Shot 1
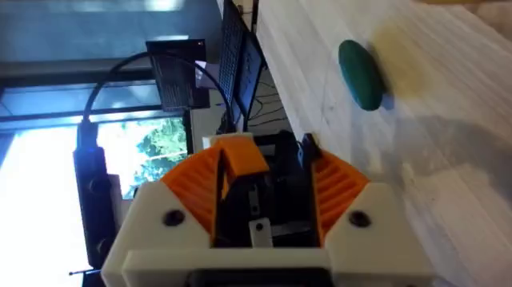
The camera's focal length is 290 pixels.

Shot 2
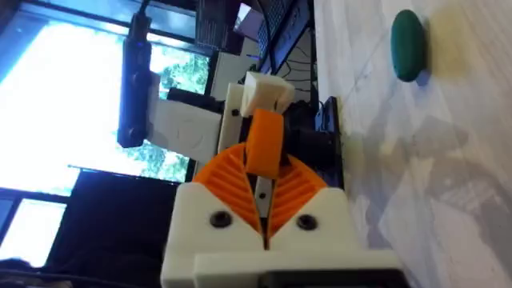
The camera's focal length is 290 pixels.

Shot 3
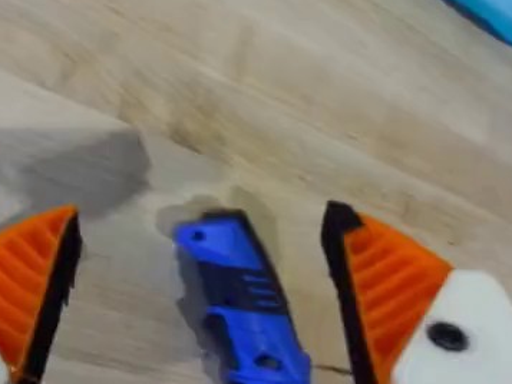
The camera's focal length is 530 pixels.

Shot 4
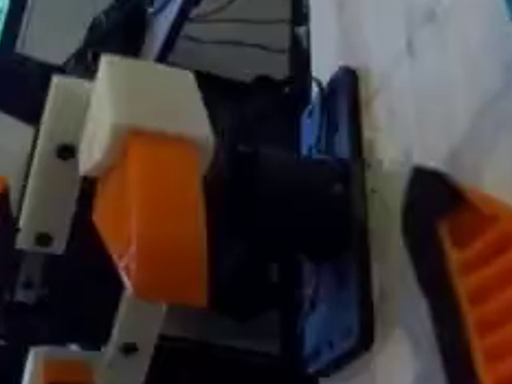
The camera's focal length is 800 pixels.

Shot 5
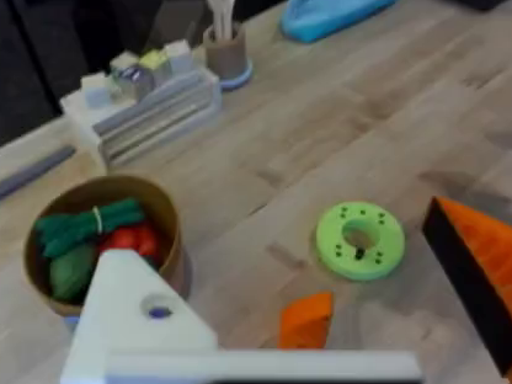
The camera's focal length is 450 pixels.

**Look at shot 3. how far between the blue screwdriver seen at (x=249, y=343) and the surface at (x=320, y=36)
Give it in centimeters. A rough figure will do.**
20 cm

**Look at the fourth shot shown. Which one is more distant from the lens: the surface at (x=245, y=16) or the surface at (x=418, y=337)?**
The surface at (x=245, y=16)

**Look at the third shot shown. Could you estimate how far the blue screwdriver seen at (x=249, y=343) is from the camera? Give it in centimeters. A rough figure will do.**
29 cm

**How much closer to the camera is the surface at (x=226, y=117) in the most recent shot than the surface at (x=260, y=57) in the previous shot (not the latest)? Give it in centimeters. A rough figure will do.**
224 cm

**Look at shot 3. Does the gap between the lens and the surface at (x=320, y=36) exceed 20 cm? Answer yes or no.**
Yes

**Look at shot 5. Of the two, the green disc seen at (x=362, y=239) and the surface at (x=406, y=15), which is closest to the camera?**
The green disc seen at (x=362, y=239)

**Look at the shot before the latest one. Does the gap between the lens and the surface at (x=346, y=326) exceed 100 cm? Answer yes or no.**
No

